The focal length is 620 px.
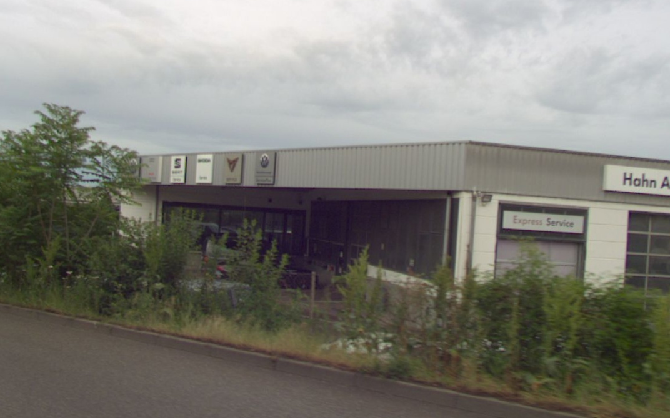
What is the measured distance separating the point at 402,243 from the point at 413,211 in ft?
3.98

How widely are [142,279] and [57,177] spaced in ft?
11.4

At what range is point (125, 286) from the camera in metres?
9.85

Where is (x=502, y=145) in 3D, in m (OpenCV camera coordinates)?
(4.80, -1.79, 18.41)

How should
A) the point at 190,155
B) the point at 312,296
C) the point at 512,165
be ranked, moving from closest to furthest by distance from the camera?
the point at 312,296, the point at 512,165, the point at 190,155

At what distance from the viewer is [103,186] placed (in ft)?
36.6

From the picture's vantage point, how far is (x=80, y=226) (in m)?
12.3

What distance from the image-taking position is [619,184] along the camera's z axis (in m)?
19.5

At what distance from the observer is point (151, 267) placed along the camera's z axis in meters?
9.55

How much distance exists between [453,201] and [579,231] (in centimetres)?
399

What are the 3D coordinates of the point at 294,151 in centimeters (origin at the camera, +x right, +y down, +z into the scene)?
(-153, -205, 2293)

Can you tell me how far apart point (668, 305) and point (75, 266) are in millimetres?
9609

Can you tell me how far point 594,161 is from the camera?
1940cm

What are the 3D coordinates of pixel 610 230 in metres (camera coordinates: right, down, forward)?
(8.32, 0.64, 19.64)

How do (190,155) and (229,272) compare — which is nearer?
(229,272)

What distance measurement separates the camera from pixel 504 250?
18.9m

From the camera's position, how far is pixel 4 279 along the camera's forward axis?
11.5 m

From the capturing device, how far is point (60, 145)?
35.3ft

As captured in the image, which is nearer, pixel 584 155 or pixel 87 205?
pixel 87 205

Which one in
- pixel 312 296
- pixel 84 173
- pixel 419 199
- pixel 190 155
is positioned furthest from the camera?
pixel 190 155

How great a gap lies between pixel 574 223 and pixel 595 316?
13.5 metres

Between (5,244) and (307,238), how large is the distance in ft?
68.3
